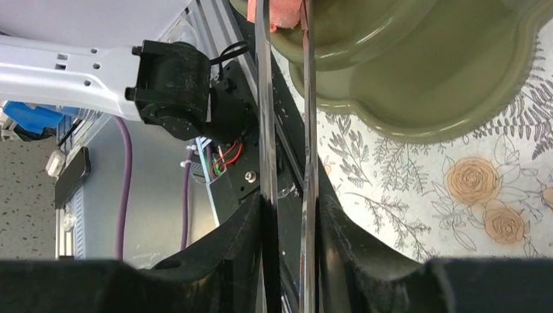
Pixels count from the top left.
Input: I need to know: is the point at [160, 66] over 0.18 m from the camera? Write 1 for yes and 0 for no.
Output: 1
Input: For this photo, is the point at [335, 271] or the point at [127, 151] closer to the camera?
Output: the point at [335, 271]
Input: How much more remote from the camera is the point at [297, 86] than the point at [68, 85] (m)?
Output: about 0.076 m
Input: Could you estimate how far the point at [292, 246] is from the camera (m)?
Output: about 0.355 m
